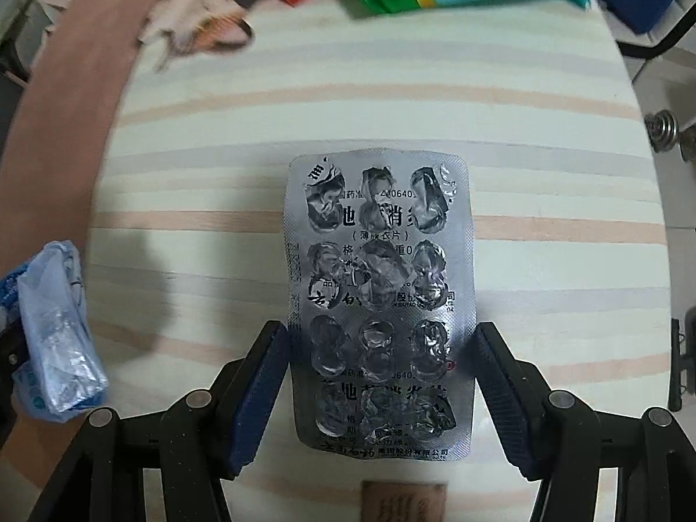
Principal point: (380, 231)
What translation vector, in cm, points from the camera to the brown strip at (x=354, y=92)? Axes: x forward, y left, z up. -> (21.4, 1.4, 9.1)
